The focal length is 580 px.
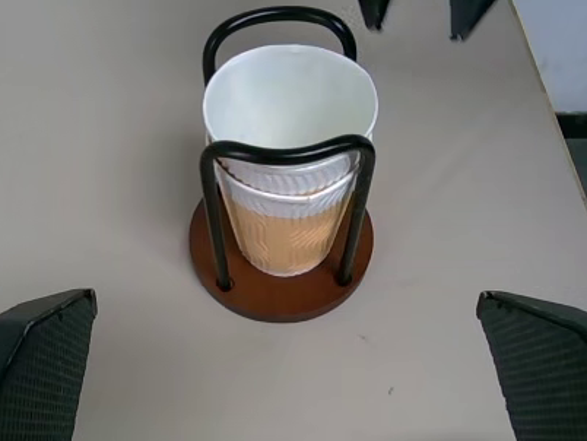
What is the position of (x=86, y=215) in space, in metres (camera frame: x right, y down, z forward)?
(-0.125, -0.003, 0.338)

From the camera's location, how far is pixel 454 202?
357 mm

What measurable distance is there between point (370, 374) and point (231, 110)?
0.493ft

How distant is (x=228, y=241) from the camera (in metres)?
0.32

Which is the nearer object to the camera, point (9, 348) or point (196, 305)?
point (9, 348)

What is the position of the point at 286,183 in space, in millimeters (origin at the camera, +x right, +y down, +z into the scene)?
(-3, -14, 228)

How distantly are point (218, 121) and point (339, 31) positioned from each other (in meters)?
0.06

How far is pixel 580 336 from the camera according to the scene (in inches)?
3.12

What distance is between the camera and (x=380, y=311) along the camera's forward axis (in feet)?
1.04

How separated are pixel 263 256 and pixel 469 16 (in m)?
0.14

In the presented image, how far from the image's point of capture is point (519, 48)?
0.43 meters

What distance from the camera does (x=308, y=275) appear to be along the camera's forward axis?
0.32 meters

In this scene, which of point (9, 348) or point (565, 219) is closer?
point (9, 348)

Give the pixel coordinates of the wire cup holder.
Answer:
(284, 225)

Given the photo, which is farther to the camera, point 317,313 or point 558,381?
point 317,313

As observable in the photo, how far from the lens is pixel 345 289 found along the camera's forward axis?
1.026ft

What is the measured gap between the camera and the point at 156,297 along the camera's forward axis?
0.31 metres

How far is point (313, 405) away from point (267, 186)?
0.404 feet
